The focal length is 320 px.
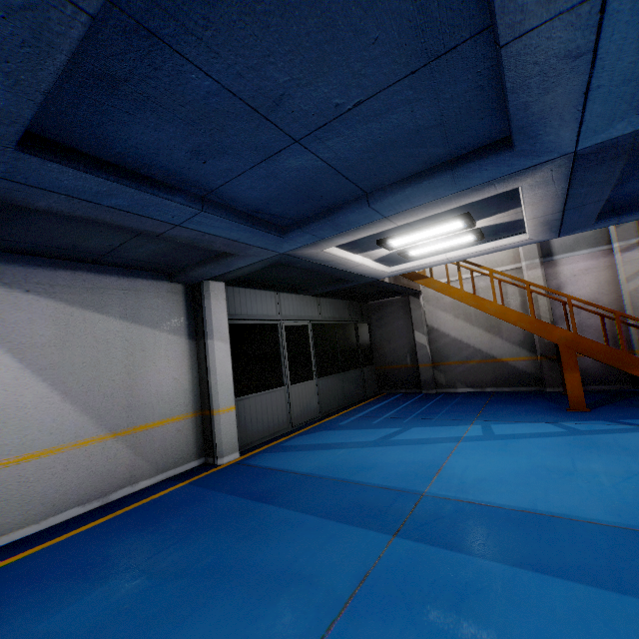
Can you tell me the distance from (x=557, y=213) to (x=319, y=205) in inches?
152

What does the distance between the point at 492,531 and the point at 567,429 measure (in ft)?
13.6

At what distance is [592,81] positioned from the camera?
7.60ft

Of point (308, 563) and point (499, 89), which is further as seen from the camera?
point (308, 563)

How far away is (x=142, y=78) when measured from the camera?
2080 millimetres

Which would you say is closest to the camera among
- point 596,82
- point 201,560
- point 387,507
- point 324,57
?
point 324,57

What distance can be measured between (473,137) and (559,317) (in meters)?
9.10

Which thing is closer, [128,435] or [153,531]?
[153,531]

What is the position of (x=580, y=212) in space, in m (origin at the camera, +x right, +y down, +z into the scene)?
(4.19, -1.72, 5.13)

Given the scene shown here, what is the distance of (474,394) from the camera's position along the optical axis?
34.9 feet

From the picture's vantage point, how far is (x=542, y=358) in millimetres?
9922

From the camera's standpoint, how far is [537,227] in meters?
5.67

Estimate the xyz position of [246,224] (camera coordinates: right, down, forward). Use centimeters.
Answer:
(-96, -125, 420)

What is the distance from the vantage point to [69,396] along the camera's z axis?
496 cm

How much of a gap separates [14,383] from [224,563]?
151 inches

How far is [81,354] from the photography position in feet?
16.9

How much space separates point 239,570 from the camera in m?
3.18

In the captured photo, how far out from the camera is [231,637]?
243 centimetres

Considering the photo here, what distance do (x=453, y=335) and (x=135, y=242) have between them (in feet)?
34.0

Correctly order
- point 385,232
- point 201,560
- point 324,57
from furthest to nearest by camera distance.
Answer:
point 385,232 > point 201,560 > point 324,57

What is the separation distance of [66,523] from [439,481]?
5.43 metres

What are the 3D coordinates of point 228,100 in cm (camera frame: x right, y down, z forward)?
(-67, -160, 233)

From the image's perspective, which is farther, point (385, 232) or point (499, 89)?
point (385, 232)
